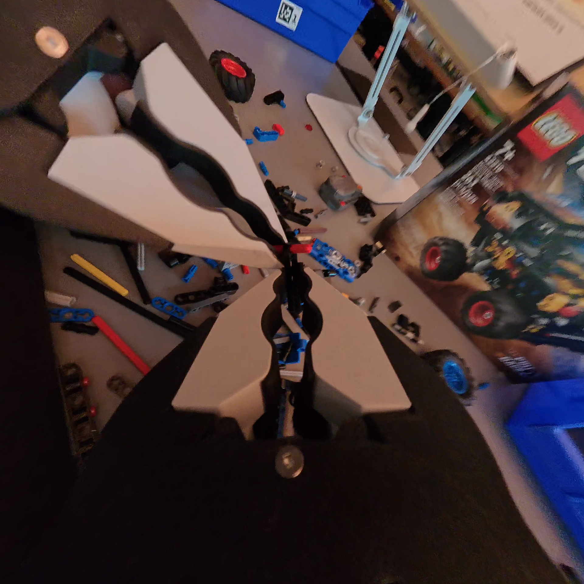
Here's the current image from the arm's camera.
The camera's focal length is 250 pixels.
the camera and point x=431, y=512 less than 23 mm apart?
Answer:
No
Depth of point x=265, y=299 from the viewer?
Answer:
~103 mm
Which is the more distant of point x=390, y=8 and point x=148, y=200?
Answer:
Point x=390, y=8
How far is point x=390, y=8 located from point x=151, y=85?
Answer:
~2319 mm
